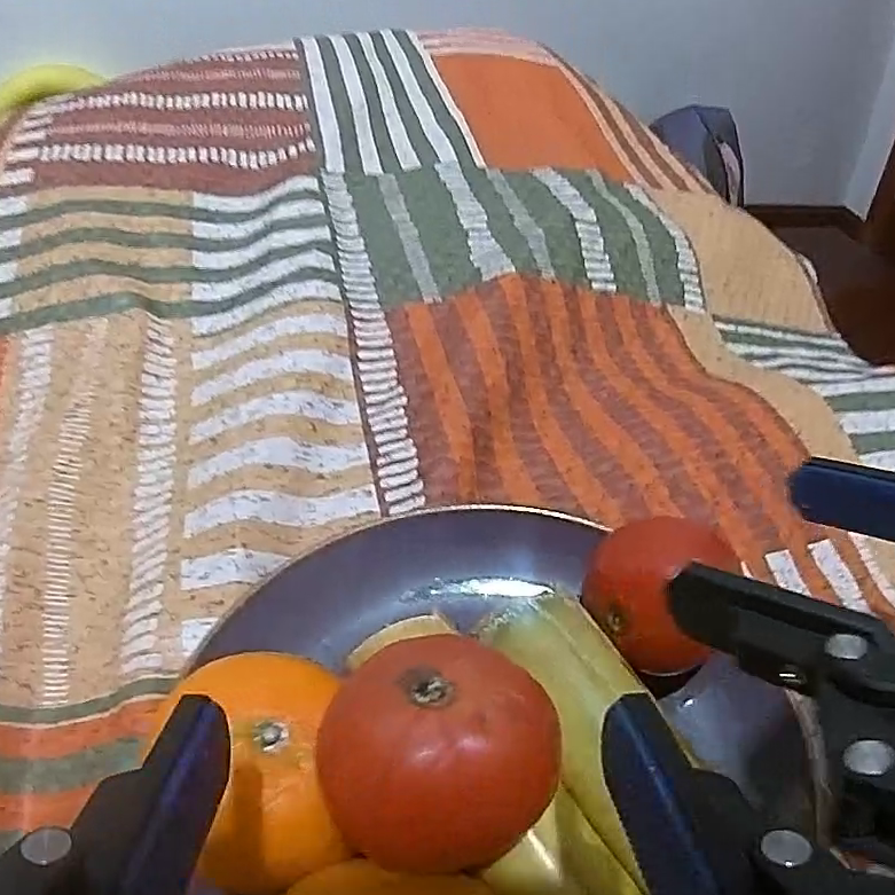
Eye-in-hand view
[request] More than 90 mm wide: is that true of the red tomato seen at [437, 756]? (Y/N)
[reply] N
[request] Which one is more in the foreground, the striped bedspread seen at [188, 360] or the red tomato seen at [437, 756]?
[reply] red tomato
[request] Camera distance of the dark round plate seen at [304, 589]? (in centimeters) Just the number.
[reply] 22.0
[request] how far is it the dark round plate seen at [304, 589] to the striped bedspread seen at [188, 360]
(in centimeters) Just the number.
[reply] 14.6
